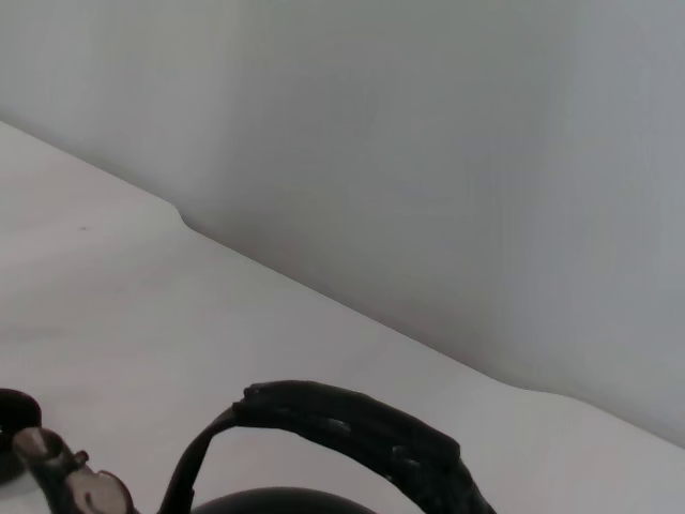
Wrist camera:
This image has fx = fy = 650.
Q1. How far into the scene is the spot at (498, 432), counting from the camera (cm)? Round it.
A1. 40 cm.

Q2. What depth does the camera see the spot at (163, 409) at (cm)? Round it.
A2. 38 cm.

Q3. distance camera the spot at (503, 467)
[cm] Round it.
A3. 37 cm.

Q4. Depth to the spot at (633, 453), please. [cm] Round it.
A4. 40 cm.

Q5. From where the camera is, is the spot at (169, 60) the more distant one compared to the spot at (511, 66)?
A5. Yep.

Q6. Tell me how far into the scene the spot at (648, 281) sits, measured from the camera. [cm] Round it.
A6. 41 cm.

Q7. Can you estimate how far the spot at (169, 60) is from the spot at (648, 281) (cm)? Round it.
A7. 44 cm.

